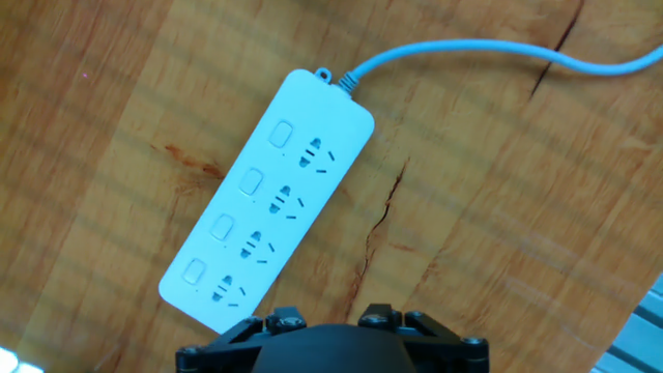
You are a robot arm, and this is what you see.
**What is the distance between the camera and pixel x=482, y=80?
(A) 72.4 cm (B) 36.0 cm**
(B) 36.0 cm

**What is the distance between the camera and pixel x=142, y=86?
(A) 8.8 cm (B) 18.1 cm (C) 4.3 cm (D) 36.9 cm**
(D) 36.9 cm

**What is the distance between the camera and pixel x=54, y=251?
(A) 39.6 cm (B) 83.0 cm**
(A) 39.6 cm

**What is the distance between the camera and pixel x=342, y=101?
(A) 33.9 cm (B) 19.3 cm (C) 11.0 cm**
(A) 33.9 cm

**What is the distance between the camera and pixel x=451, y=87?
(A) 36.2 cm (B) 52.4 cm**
(A) 36.2 cm

